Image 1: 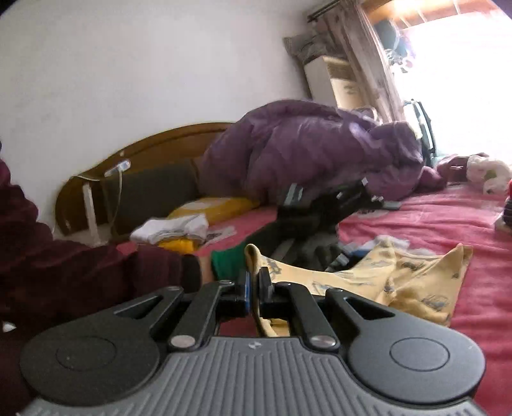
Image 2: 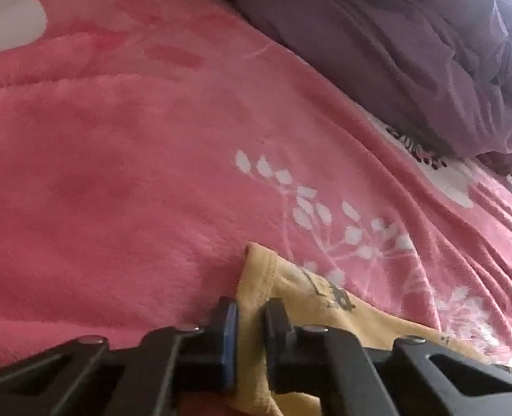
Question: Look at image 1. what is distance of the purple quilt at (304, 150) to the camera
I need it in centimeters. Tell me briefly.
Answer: Estimated at 82 centimetres.

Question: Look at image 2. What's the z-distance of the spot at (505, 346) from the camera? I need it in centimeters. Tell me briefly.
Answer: 26 centimetres, roughly.

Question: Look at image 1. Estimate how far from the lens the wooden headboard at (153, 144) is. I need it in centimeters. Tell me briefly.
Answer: Maybe 138 centimetres.

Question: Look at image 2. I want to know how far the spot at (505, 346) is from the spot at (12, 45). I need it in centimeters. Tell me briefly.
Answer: Close to 35 centimetres.

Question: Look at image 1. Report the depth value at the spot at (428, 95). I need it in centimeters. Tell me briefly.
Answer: Roughly 222 centimetres from the viewpoint.

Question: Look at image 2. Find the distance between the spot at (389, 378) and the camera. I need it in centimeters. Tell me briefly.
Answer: Depth: 9 centimetres.

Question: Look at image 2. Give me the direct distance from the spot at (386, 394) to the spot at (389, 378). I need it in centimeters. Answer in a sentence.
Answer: I get 2 centimetres.

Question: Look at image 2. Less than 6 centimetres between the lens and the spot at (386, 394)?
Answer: no

